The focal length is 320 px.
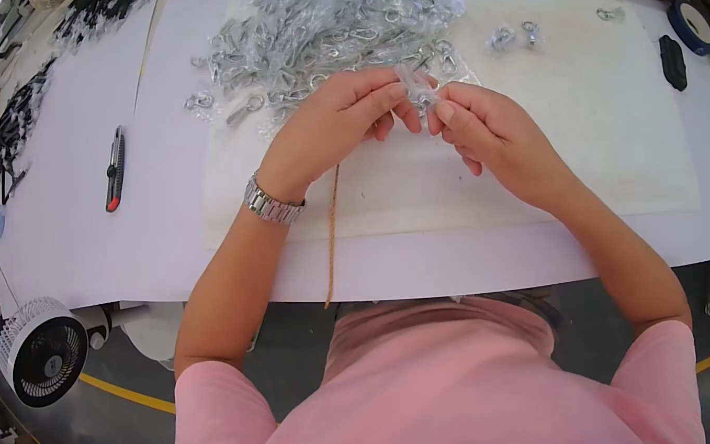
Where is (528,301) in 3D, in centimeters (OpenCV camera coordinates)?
(26.9, 12.0, 43.5)

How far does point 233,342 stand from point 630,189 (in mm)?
504

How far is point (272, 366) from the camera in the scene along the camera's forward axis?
112.7 cm

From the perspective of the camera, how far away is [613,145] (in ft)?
0.97

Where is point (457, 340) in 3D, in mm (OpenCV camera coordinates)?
(108, 125, 313)

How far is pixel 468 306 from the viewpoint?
0.44 m

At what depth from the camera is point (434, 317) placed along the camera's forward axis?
1.443 ft

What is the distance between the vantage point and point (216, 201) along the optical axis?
400 millimetres

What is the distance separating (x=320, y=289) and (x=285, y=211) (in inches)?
4.25

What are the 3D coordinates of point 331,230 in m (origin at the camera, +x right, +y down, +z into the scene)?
(-0.025, 0.009, 0.349)

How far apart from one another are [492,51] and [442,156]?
0.520 feet

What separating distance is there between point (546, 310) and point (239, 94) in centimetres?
56.3

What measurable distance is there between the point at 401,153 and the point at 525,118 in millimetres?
155

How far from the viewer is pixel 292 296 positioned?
1.160 feet

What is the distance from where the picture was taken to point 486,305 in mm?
437

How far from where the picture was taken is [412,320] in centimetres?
44.9

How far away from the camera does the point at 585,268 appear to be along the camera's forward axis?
11.51 inches

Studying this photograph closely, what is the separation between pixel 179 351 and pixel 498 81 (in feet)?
1.62
